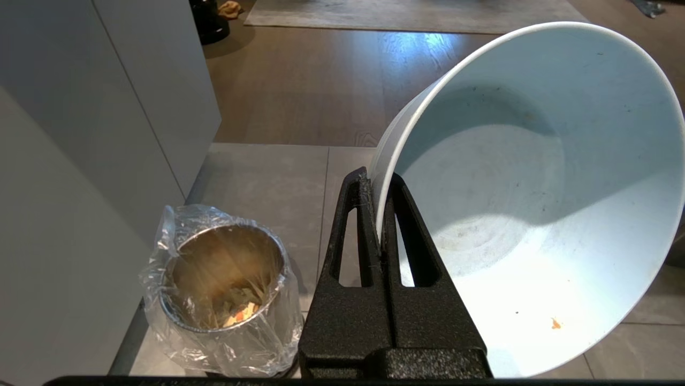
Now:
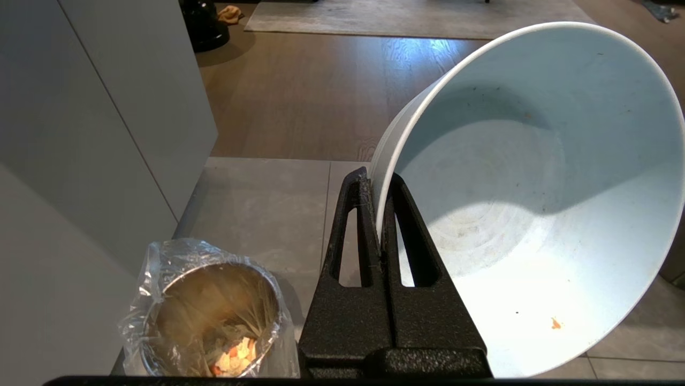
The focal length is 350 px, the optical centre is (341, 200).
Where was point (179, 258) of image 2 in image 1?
[191, 221]
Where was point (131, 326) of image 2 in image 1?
[151, 276]
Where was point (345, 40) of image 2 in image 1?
[342, 34]
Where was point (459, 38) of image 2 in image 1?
[452, 32]
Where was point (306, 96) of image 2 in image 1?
[305, 87]
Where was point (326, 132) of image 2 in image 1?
[324, 120]
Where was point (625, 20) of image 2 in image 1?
[613, 15]
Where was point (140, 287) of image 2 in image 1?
[158, 242]
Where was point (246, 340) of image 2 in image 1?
[251, 305]
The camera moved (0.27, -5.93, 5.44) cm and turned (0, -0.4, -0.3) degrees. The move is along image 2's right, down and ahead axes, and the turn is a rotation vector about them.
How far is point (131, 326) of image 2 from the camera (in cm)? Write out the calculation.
Same point in image 1: (151, 276)
Lens distortion: small
With the camera's turn undone = (151, 276) rotated by (0, 0.4, 0.3) degrees = (154, 275)
Disparity in y = 275 − 326 = -51 px
Pixels from centre = 275 − 200 = 75 px
Depth = (focal length × move down − pixels from centre × move ahead) ÷ disparity = (350 × (-5.93) − 75 × 5.44) ÷ (-51) = (-2075.5 − 408) ÷ (-51) = -2483.5 ÷ (-51) = 48.7 cm
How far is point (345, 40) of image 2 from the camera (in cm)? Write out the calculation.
Same point in image 1: (342, 34)
Lens distortion: small
With the camera's turn undone = (342, 34) rotated by (0, 0.4, 0.3) degrees = (345, 34)
Disparity in y = 34 − 40 = -6 px, too small to triangulate
Depth by eye ≈ 175.2 cm
